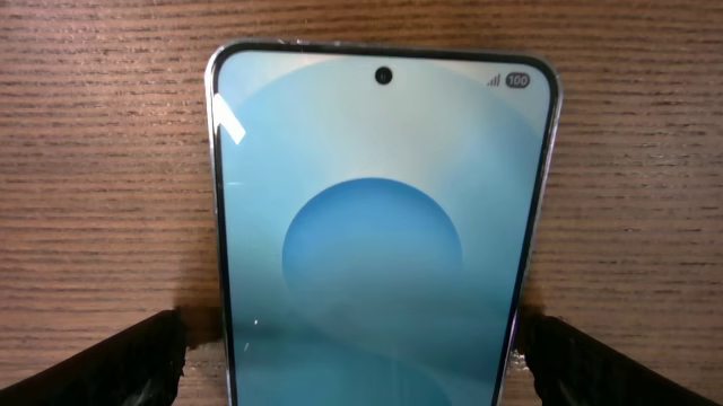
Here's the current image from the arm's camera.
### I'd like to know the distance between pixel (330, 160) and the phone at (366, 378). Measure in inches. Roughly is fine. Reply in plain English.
The direct distance between pixel (330, 160) and the phone at (366, 378) works out to 2 inches.

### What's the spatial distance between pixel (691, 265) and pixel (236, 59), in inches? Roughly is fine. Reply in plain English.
Pixel (236, 59) lies at a distance from pixel (691, 265) of about 5 inches.

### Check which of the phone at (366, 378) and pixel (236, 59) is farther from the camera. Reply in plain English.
Given the phone at (366, 378) and pixel (236, 59), the farther one from the lens is the phone at (366, 378).

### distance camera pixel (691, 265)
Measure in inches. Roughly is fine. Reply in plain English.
Pixel (691, 265) sits 4 inches from the camera.

